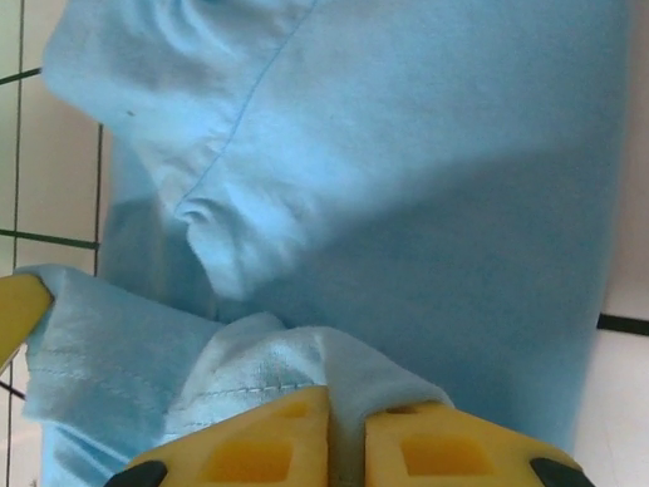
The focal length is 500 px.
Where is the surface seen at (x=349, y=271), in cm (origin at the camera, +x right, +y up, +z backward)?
(0.8, -0.8, -14.8)

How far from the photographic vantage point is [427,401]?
80 millimetres

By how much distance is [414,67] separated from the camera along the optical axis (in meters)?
0.129

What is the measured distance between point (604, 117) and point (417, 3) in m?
0.056

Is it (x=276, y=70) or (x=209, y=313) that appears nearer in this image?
(x=276, y=70)

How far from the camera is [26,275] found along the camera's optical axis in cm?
18.9

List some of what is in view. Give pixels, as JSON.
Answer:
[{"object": "hem", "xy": [309, 359]}]

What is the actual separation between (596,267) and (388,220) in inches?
2.11

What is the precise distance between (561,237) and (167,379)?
0.412 feet

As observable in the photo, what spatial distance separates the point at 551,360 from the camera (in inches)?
4.65

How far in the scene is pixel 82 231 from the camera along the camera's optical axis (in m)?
0.266

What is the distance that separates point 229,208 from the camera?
0.170m

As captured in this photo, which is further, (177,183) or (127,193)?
(127,193)

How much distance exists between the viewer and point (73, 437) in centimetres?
16.0

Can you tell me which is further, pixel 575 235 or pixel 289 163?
pixel 289 163

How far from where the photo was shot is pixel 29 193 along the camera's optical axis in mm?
304

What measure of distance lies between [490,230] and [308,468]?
0.081 meters

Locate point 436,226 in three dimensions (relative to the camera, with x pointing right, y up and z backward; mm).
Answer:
(30, 5, -132)
